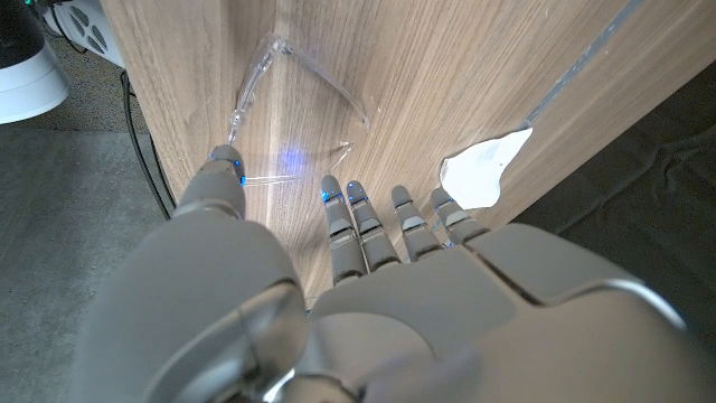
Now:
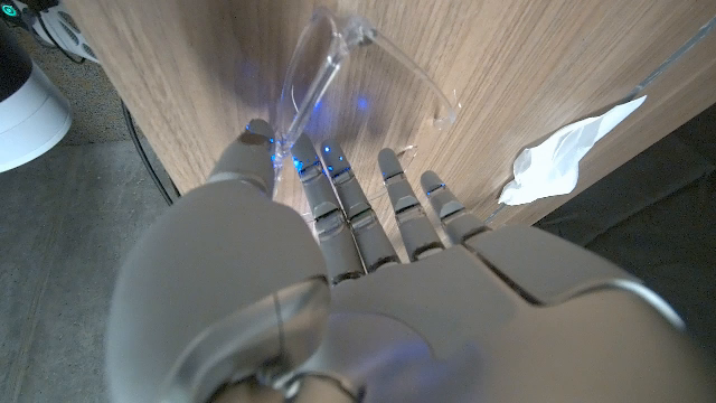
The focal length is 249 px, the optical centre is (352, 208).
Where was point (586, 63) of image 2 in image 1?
[474, 93]
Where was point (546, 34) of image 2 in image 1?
[433, 66]
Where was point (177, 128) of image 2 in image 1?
[157, 88]
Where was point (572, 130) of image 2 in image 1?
[482, 148]
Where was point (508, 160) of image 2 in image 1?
[435, 167]
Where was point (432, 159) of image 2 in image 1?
[366, 153]
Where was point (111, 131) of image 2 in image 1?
[98, 121]
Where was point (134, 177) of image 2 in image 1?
[114, 167]
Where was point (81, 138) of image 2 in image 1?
[66, 123]
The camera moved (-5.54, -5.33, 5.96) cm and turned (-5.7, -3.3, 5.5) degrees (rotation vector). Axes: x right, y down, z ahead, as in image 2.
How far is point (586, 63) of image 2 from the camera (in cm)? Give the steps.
Same point in image 1: (474, 93)
Lens distortion: small, but non-square pixels can throw off triangulation
Depth ≈ 21.6 cm
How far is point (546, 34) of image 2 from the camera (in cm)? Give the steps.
Same point in image 1: (433, 66)
Lens distortion: small, but non-square pixels can throw off triangulation
Depth ≈ 17.8 cm
